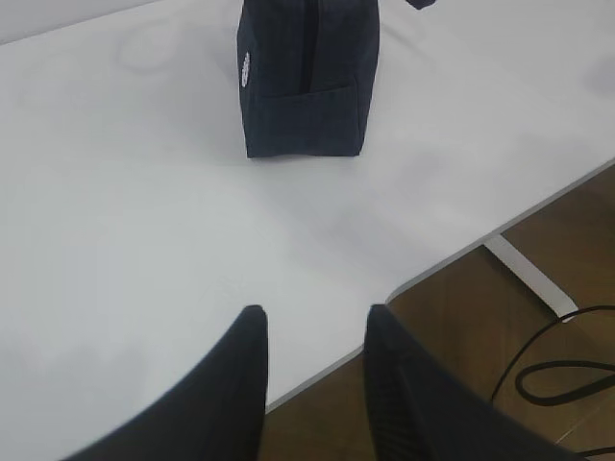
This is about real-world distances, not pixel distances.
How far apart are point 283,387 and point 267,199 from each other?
192mm

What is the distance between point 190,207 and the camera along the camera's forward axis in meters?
0.48

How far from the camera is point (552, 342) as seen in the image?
1.16 meters

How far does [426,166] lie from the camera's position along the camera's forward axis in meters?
0.51

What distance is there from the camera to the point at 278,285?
423 mm

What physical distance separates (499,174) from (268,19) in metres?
0.29

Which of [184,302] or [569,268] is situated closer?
[184,302]

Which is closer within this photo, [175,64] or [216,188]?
[216,188]

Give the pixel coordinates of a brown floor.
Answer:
[567, 241]

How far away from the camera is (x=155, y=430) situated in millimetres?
68

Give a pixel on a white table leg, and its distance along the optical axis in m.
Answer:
(530,277), 1.226 m

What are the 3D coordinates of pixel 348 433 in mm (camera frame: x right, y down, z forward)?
(86, 465, 1014)

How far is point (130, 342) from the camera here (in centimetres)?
39.1

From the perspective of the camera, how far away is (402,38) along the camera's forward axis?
67.1cm

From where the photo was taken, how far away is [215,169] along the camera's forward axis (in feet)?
1.69

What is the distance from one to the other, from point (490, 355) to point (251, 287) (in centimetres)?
90.9

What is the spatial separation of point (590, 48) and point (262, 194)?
50.6 cm

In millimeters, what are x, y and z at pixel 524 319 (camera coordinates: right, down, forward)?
(543, 261, 1197)

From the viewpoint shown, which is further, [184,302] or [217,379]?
[184,302]

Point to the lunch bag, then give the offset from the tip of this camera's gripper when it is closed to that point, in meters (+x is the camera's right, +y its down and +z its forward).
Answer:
(307,81), offset (-0.003, -0.158, 0.314)
